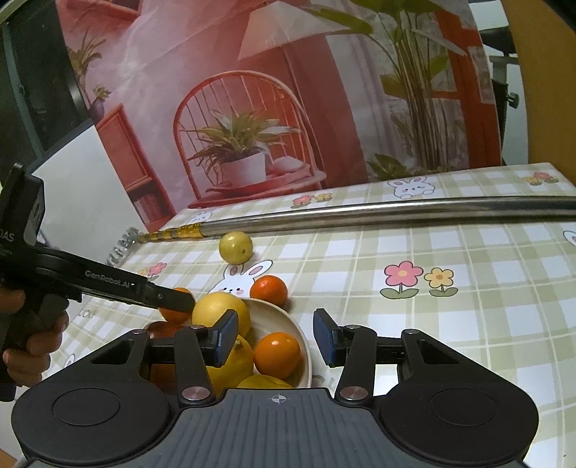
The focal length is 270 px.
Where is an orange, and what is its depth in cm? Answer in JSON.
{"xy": [277, 353], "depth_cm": 19.4}
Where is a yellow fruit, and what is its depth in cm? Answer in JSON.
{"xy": [208, 309], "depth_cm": 22.7}
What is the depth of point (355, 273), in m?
0.292
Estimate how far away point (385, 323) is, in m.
0.223
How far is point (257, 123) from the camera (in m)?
0.669
